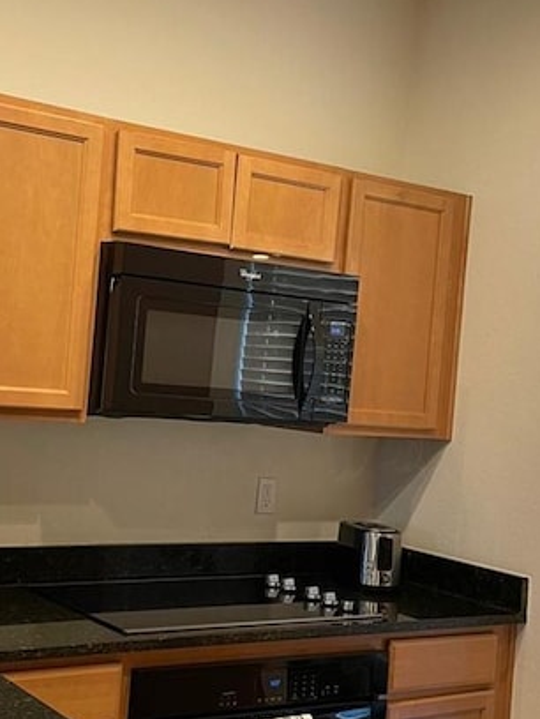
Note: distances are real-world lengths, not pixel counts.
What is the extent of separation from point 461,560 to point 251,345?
1.03 metres

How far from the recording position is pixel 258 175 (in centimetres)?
308

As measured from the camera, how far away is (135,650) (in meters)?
2.56

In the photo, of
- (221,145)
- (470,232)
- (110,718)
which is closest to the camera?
(110,718)

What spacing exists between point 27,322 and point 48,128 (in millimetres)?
468

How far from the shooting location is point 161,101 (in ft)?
10.8

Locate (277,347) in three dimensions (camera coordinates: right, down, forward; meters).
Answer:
(0.02, -0.03, 3.06)

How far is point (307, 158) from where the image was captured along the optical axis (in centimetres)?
362

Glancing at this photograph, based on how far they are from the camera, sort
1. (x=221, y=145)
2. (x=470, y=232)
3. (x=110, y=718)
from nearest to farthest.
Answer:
(x=110, y=718), (x=221, y=145), (x=470, y=232)

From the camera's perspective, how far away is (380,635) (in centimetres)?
300

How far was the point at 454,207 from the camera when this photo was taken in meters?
3.56

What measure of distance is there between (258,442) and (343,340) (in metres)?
0.54

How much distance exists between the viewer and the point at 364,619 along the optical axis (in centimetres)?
299

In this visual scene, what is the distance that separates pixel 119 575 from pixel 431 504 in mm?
1033

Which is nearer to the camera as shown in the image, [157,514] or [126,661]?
[126,661]

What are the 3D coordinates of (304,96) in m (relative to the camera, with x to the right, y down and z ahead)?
(0.11, -0.83, 3.61)

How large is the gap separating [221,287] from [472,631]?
3.97ft

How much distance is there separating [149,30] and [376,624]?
178 centimetres

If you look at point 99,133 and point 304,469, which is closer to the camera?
point 99,133

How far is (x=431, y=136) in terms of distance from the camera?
148 inches

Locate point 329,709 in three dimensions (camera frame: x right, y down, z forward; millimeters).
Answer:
(151, 898, 2897)

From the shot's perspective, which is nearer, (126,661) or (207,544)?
(126,661)

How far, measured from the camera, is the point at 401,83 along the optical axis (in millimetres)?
3843
